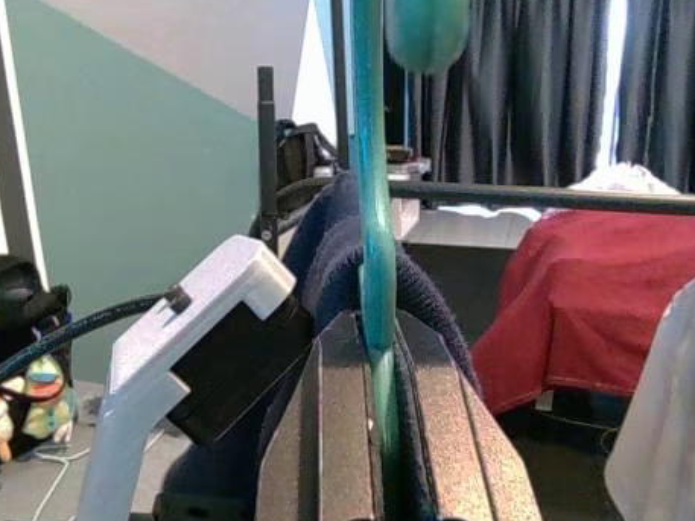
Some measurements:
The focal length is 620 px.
the surface at (318, 489) depth estimate = 6.5 cm
3D distance between the surface at (318, 489) and the surface at (447, 35) = 5.9 cm
depth of the surface at (151, 410) = 14.9 cm
distance between the surface at (306, 457) and the surface at (449, 498) = 1.6 cm
the surface at (470, 412) distance from viewpoint = 7.6 cm
